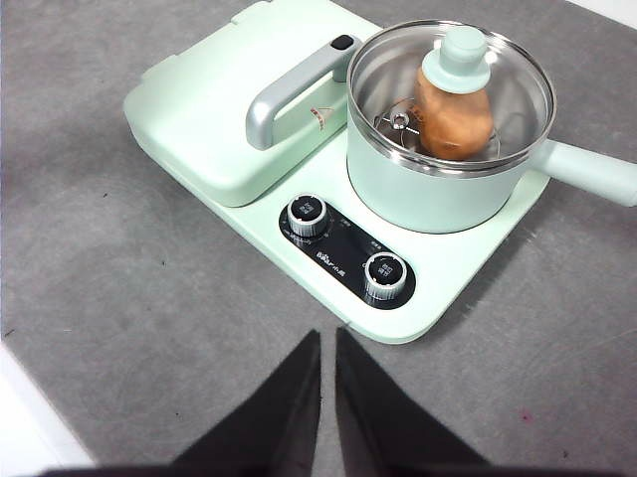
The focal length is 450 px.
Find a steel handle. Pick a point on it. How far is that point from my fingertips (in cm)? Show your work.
Where the fingertips would meet: at (330, 344), depth ≈ 12.3 cm
Steel handle: at (332, 57), depth ≈ 39.2 cm
Ahead = object depth - fingertip depth = 39.2 - 12.3 = 26.9 cm
Right of the fingertips ≈ 0.5 cm
Down from the fingertips ≈ -18.7 cm
Straight-line distance = sqrt(ahead^2 + right^2 + down^2) = sqrt(26.9^2 + 0.5^2 + (-18.7)^2) = 32.8 cm
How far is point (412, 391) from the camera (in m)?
0.375
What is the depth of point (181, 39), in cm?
61.0
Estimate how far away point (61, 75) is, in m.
0.578
